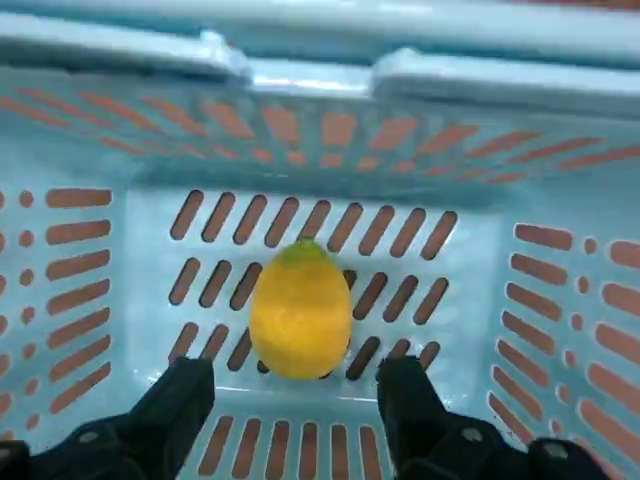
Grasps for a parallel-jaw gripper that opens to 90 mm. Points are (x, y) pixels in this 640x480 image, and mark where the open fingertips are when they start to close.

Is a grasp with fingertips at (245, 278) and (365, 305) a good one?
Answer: Yes

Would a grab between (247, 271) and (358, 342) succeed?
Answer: Yes

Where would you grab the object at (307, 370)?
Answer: [[236, 301], [367, 307]]

